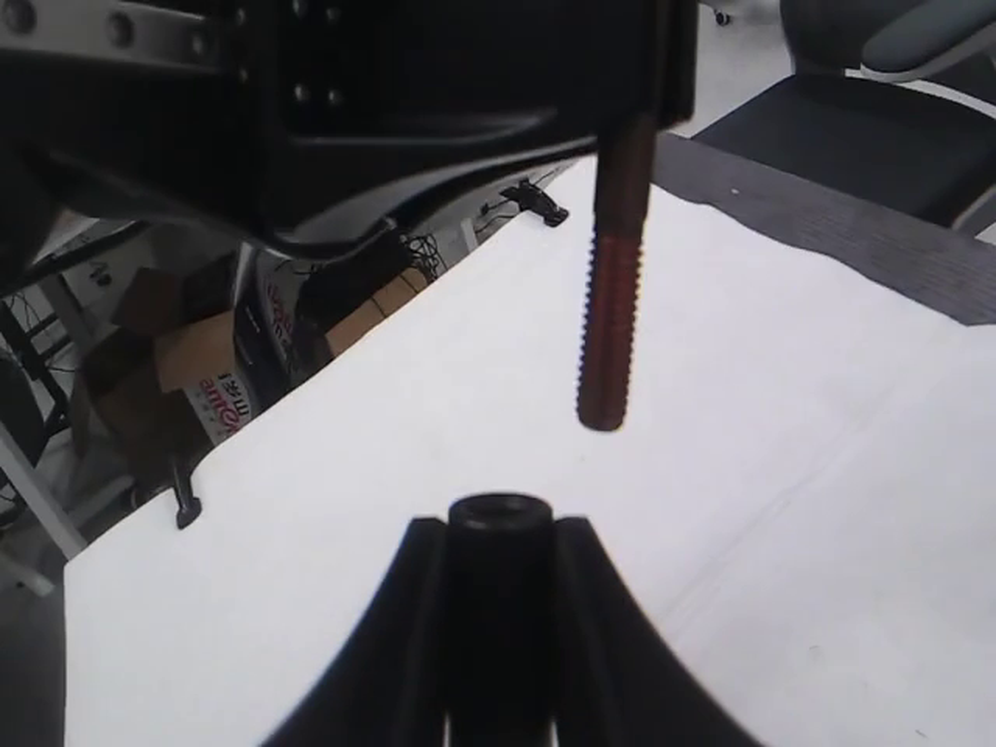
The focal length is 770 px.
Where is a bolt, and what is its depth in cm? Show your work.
Pixel: (609, 294)
Endpoints: (601, 430), (629, 120)
Size in pixels = √((629 - 601)² + (430 - 120)²) = 311 px
Real size ≈ 4.2 cm
Depth = focal length × real size / size in pixels = 770 × 4.2 / 311 = 10.4 cm
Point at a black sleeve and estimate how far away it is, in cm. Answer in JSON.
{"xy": [501, 517], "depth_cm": 10.2}
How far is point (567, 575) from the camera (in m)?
0.100
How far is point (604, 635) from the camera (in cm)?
8.8
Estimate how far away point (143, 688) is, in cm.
40.8
